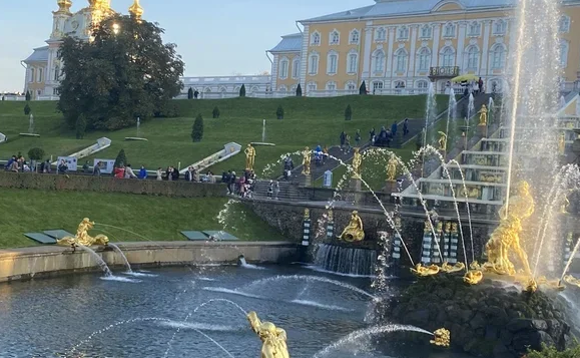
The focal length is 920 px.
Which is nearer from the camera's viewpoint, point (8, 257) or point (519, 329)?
point (519, 329)

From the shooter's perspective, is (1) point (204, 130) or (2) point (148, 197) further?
(1) point (204, 130)

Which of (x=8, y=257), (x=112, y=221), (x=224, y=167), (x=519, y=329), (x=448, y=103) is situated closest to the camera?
(x=519, y=329)

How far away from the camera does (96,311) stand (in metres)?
21.5

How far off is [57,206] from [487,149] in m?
18.9

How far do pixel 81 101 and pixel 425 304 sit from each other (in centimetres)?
4572

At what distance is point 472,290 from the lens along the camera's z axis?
65.5 ft

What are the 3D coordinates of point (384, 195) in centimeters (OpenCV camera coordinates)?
(374, 64, 3614)

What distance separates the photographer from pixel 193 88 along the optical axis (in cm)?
7598

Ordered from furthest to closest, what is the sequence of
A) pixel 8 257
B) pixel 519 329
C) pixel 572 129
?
1. pixel 572 129
2. pixel 8 257
3. pixel 519 329

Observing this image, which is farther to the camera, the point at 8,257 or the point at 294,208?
the point at 294,208

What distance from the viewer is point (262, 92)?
2919 inches

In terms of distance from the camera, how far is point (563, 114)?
4644 centimetres

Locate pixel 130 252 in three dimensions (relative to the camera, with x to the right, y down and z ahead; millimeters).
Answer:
(-5148, 2371, 29921)

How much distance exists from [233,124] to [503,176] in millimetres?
28543

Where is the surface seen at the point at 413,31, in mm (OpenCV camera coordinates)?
(10682, -12753, 78886)

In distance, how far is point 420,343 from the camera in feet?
63.9

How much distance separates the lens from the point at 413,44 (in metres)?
78.8

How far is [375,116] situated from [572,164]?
2183 cm

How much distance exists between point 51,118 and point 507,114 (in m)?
38.2

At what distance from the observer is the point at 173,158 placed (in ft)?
166

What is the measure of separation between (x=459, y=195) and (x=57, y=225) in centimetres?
1501

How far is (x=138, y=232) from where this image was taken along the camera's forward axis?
33410mm
